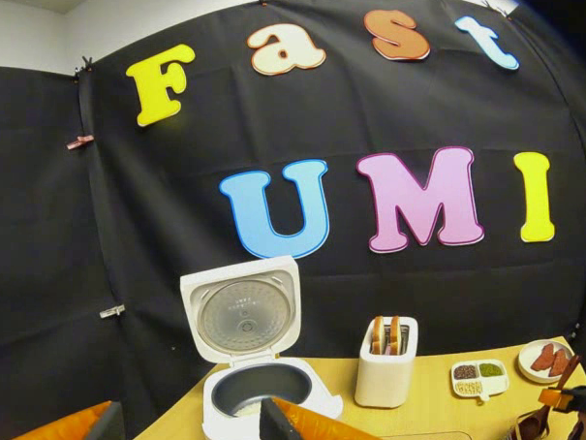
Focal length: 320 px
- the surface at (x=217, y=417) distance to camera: 41.9 centimetres.
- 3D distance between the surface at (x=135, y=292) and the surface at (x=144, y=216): 32.4 centimetres.
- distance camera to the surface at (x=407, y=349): 59.0 centimetres.
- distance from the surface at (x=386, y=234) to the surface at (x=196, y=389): 74.0 centimetres.
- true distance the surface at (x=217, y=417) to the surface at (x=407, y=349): 41.9 centimetres.
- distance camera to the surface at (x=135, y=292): 98.7 centimetres.
